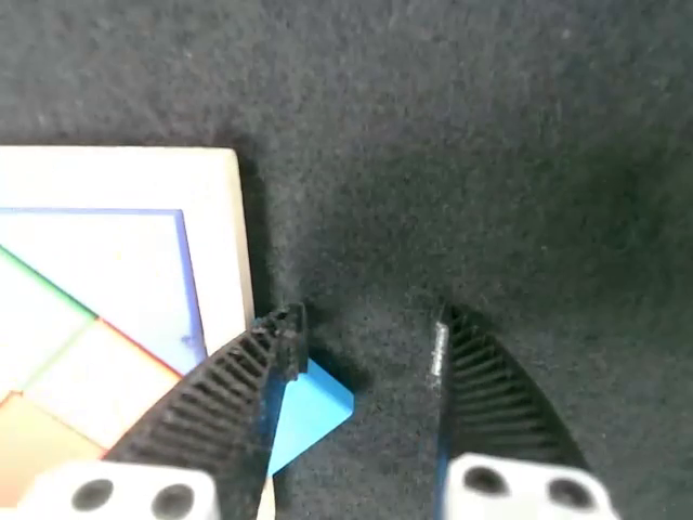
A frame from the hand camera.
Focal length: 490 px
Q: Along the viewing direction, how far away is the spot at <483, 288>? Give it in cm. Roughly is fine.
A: It's about 12 centimeters away.
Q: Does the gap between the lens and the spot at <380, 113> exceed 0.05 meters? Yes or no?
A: Yes.
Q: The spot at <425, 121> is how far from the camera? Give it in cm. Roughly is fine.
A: It's about 10 centimeters away.
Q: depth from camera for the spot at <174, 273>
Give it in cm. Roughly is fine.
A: 11 centimeters from the camera.
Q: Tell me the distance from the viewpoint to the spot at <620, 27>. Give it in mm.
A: 91 millimeters from the camera.
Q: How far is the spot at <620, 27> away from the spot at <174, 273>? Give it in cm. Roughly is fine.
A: My estimate is 10 centimeters.
